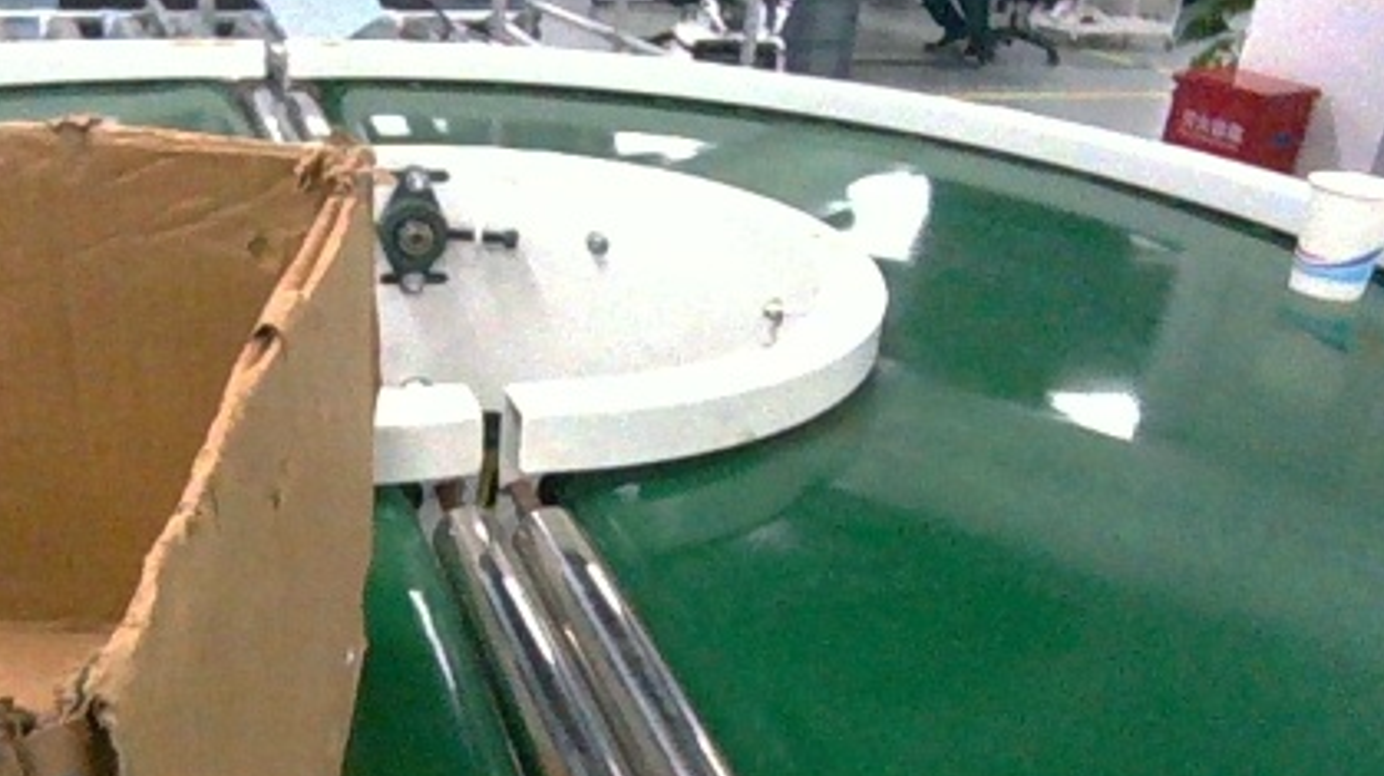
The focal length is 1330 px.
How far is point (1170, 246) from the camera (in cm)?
114.1
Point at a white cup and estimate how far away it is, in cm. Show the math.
Pixel: (1352, 212)
Opposite edges: (1338, 298), (1362, 175)
Size in pixels = √((1362 − 1338)² + (298 − 175)²) = 125 px
True size ≈ 9.8 cm
Depth = focal length × true size / size in pixels = 1330 × 9.8 / 125 = 104.3 cm
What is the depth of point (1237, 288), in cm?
104.5
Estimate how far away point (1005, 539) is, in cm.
67.0
